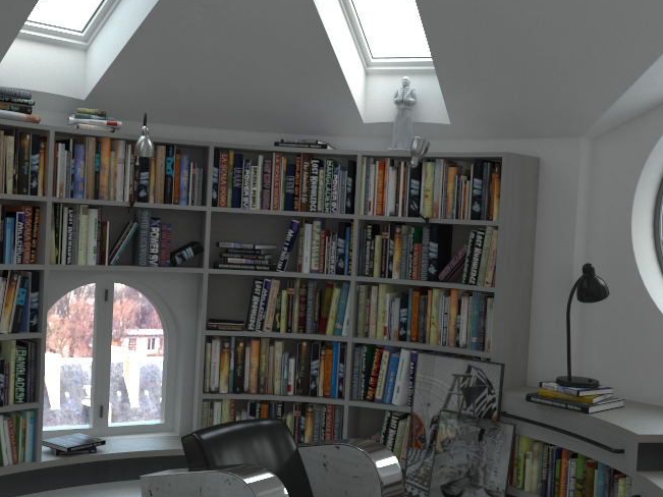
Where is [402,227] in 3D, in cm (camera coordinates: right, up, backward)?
(44, 13, -552)

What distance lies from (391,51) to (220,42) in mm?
14731

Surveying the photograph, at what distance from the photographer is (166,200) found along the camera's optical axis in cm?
551

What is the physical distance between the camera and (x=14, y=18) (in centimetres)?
467

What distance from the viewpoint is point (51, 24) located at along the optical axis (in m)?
5.25

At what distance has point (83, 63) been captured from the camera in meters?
5.44

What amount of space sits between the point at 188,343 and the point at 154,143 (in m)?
1.31

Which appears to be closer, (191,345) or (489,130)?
(489,130)

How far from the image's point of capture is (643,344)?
4.92 m

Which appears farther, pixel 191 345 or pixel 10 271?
pixel 191 345

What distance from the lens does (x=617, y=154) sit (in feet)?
16.6

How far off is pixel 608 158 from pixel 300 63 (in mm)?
1878

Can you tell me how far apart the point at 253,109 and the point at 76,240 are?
53.1 inches

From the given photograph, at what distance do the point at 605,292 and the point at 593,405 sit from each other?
628 mm

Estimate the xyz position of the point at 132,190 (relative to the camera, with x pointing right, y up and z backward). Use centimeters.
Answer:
(-117, 34, -543)

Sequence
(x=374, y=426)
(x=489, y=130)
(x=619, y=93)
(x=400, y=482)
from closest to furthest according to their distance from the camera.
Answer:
1. (x=400, y=482)
2. (x=619, y=93)
3. (x=489, y=130)
4. (x=374, y=426)

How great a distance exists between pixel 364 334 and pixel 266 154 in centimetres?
134

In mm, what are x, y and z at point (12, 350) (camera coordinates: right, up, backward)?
(-1746, -563, -5077)

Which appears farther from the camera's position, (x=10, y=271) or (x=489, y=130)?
(x=489, y=130)

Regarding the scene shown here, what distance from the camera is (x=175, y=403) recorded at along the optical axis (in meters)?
6.00

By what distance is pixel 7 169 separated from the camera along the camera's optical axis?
4968 mm

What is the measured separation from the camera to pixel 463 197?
208 inches

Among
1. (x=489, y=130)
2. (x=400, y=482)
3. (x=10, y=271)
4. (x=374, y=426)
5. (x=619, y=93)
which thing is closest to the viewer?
(x=400, y=482)
